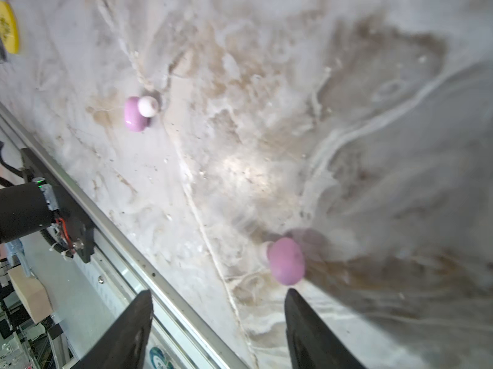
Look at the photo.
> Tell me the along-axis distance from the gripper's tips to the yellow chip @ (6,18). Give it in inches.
9.0 inches
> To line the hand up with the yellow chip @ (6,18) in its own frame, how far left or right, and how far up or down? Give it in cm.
Left 24.9 centimetres and up 14.1 centimetres
